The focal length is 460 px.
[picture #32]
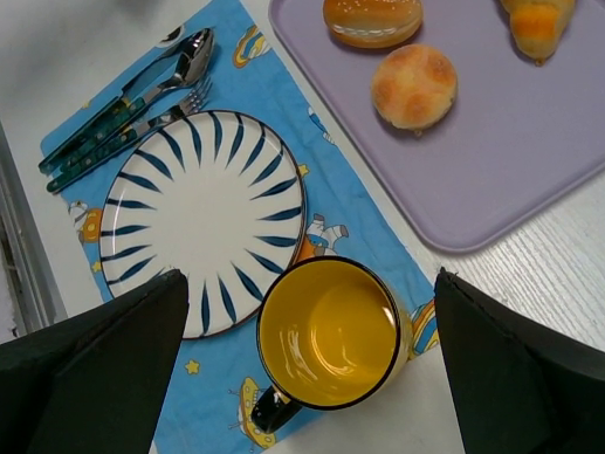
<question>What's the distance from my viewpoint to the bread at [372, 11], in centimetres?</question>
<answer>35.8 centimetres.</answer>
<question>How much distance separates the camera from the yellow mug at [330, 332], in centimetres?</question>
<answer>Somewhere near 33.6 centimetres.</answer>
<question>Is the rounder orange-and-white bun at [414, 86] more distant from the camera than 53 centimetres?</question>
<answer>no</answer>
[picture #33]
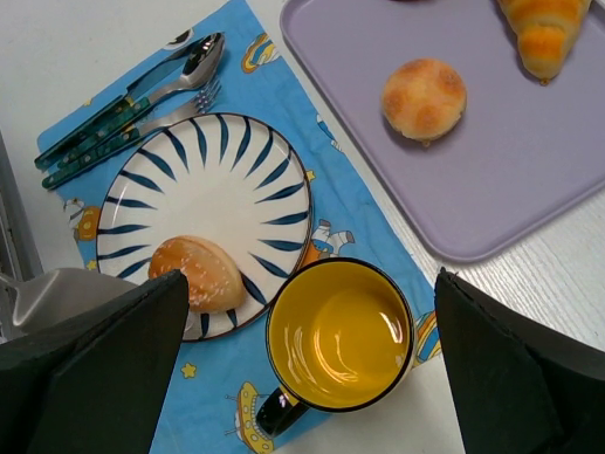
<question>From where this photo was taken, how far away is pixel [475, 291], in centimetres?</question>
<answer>It's about 12.0 centimetres away.</answer>
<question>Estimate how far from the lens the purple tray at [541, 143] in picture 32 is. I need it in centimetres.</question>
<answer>32.6 centimetres.</answer>
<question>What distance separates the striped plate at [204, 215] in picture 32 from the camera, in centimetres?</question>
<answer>I'd estimate 40.9 centimetres.</answer>
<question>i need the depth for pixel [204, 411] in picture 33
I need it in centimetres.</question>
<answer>About 35.8 centimetres.</answer>
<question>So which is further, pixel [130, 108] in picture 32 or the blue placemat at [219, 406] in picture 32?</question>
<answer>The more distant is pixel [130, 108] in picture 32.</answer>
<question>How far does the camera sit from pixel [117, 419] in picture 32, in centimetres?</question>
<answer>Pixel [117, 419] in picture 32 sits about 10.4 centimetres away.</answer>
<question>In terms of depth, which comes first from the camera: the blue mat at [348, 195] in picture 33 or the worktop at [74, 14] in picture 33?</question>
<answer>The blue mat is closer to the camera.</answer>
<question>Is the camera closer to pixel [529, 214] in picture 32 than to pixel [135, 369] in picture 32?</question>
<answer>no</answer>
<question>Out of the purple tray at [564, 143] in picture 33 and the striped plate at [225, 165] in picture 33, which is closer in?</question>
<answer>the purple tray</answer>
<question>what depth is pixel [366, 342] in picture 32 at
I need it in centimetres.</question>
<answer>About 32.8 centimetres from the camera.</answer>
